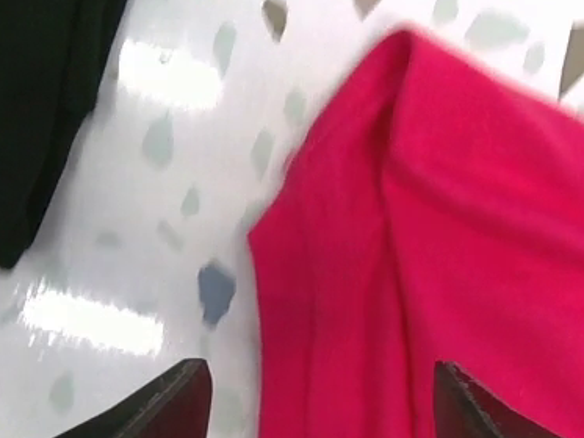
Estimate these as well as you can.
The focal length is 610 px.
distance from camera to the surface at <533, 323> (m) = 0.20
spatial distance the surface at <121, 88> to the surface at <102, 368> (m) = 0.09
true distance the surface at <533, 323> to the surface at <346, 13> (m) = 0.12
the surface at <346, 13> depth (m) = 0.20
the surface at <68, 294> distance from lens (m) = 0.20
camera-to-surface at <177, 22> distance (m) = 0.20
